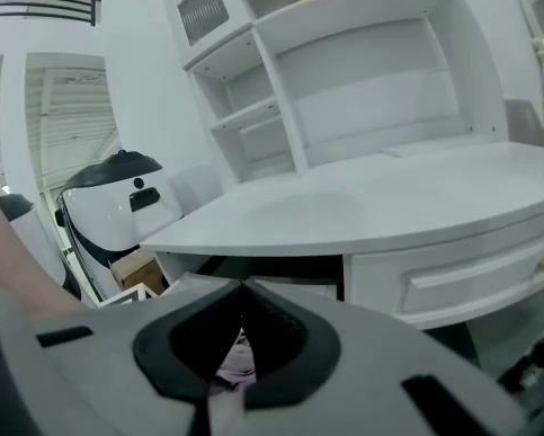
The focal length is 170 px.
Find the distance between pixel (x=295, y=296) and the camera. 8.9 centimetres
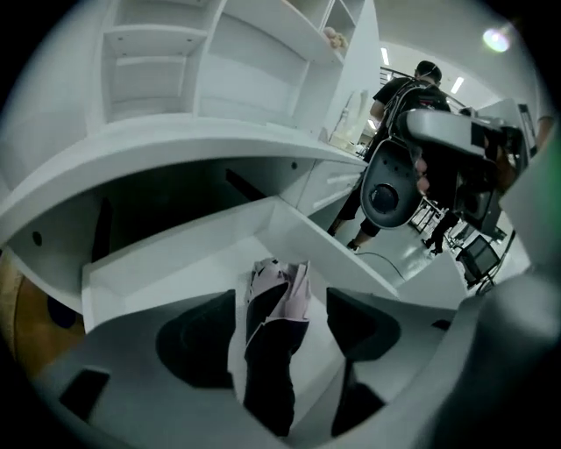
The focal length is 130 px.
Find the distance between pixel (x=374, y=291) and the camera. 17.9 centimetres
